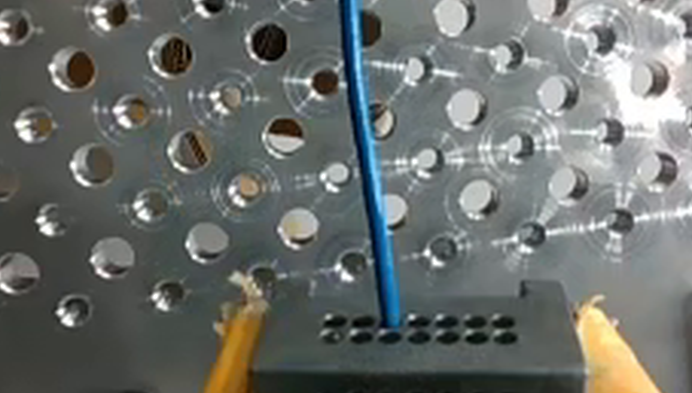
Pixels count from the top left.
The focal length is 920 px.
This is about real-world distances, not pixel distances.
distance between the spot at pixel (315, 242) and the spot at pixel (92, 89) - 2 inches.
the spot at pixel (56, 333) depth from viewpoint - 8 inches.
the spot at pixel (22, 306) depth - 8 inches.
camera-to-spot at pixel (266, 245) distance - 8 inches.
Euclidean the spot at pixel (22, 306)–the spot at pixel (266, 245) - 2 inches.
